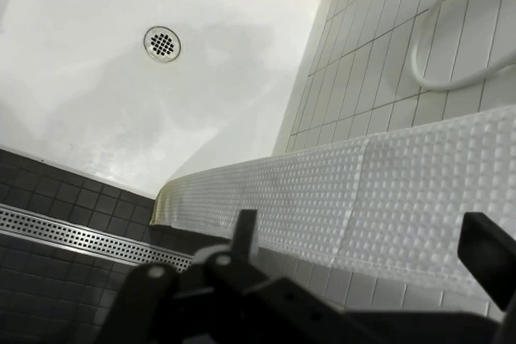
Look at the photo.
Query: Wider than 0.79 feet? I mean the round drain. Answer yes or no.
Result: no
